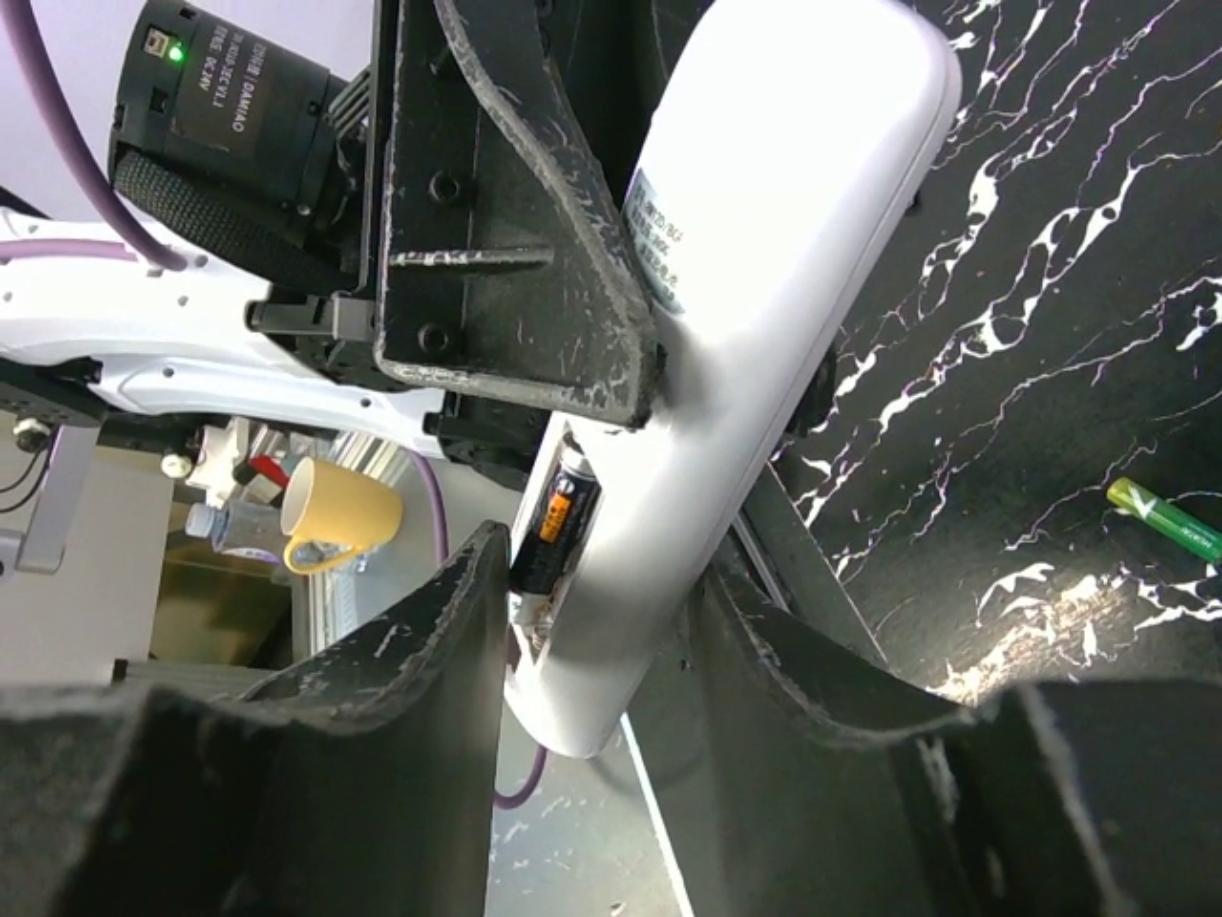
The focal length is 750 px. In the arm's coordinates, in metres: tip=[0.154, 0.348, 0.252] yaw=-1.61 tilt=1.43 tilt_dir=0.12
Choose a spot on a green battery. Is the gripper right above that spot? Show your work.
Green battery: at (1190, 533)
Going straight down, the gripper lands at: (609, 564)
Offset right in the picture ≈ 0.058 m
Offset up in the picture ≈ 0.049 m
Picture right, in the arm's axes = (cos(yaw), sin(yaw)) = (cos(-1.61), sin(-1.61)) = (-0.039, -0.999)
Picture up, in the arm's axes = (-sin(yaw), cos(yaw)) = (0.999, -0.039)
Move = offset right · picture right + offset up · picture up = 0.058 · (-0.039, -0.999) + 0.049 · (0.999, -0.039) = (0.047, -0.060) m
Target = tip + move = (0.154, 0.348) + (0.047, -0.060) = (0.201, 0.288) m
Length of the move = √(0.047² + (-0.060)²) = 0.076 m
Lined up (within 0.02 m)? 0.076 ≥ 0.02, so no
